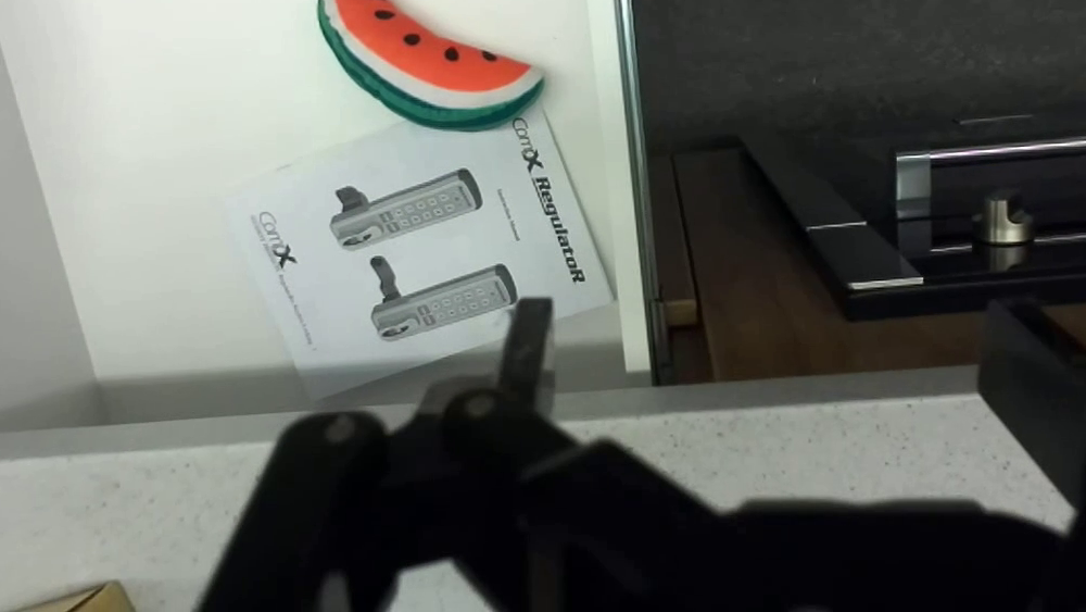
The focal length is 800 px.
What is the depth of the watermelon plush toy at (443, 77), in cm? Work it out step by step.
Actual size ≈ 12.4 cm
Opposite edges: (319, 10), (514, 116)
Size in pixels = √((514 − 319)² + (116 − 10)²) = 222 px
Distance from the camera = focal length × actual size ÷ size in pixels = 800 × 12.4 ÷ 222 = 44.7 cm
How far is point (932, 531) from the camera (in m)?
0.09
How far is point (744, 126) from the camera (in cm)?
118.9
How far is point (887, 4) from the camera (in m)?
1.14
